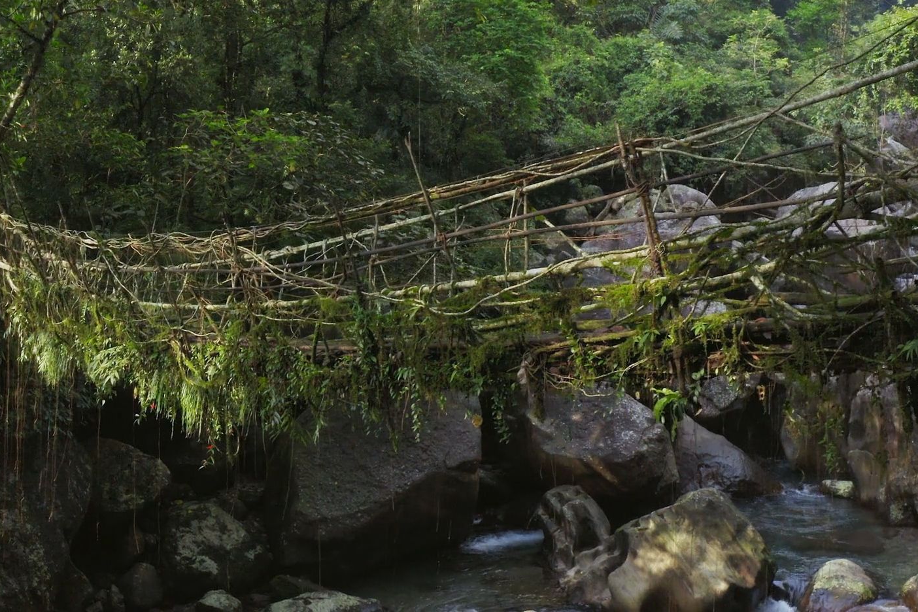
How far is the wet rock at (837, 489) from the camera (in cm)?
1038.3
